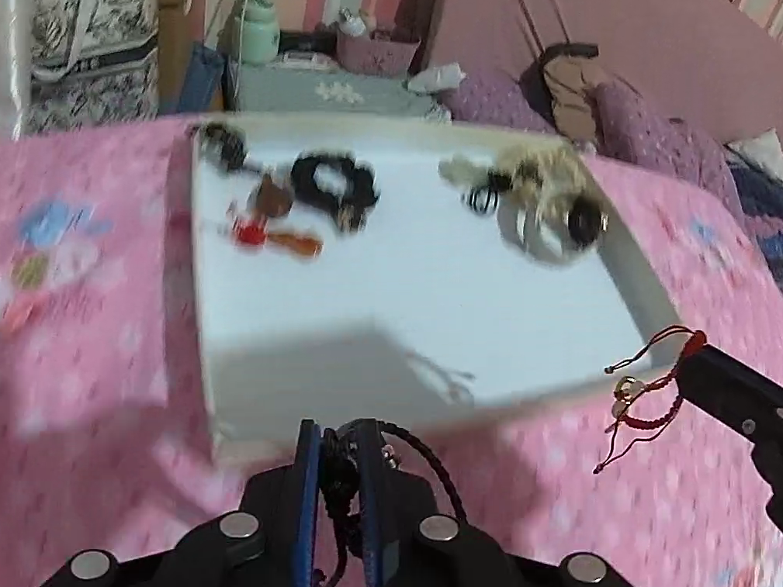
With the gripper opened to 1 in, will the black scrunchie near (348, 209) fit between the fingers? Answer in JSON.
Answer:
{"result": false}
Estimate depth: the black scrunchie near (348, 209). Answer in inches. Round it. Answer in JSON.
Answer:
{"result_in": 12}
